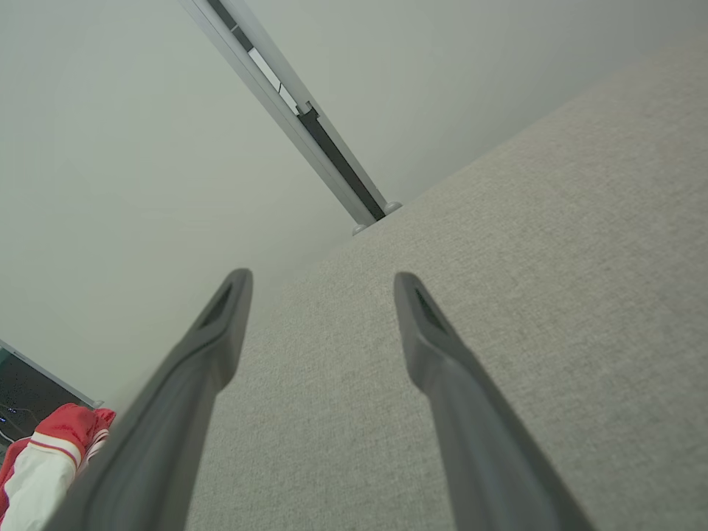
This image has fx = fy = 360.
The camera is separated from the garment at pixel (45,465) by 39.4cm.
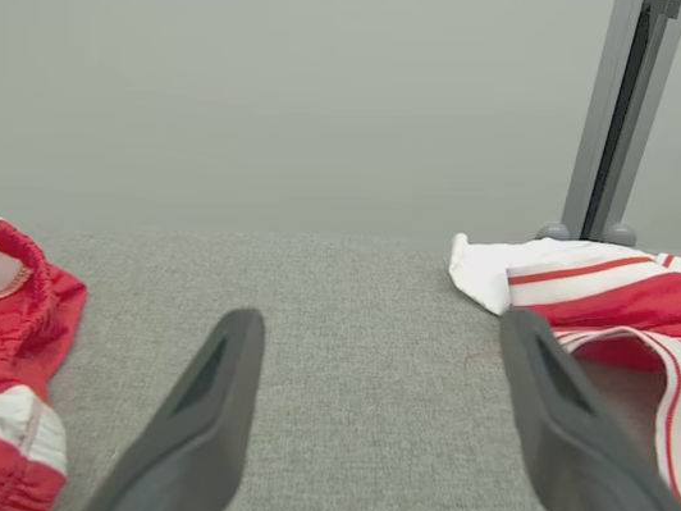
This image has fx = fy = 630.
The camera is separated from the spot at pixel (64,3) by 60.0cm.
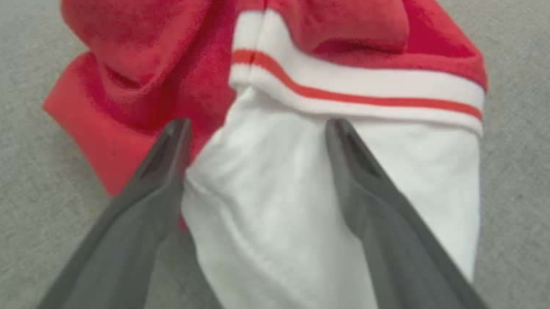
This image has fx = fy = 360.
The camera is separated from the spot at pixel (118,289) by 6.5cm.
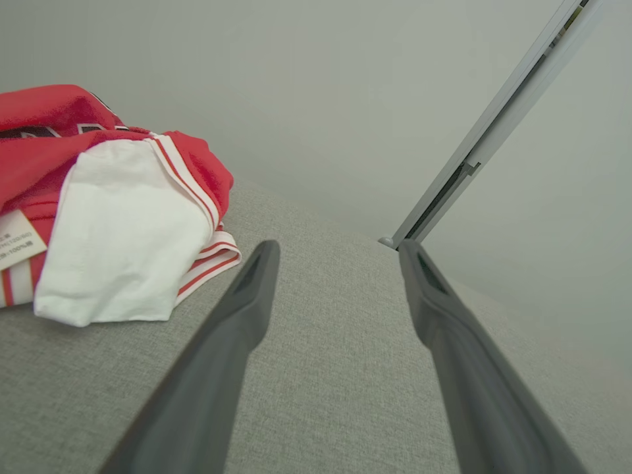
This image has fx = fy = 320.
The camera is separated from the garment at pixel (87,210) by 21.0cm.
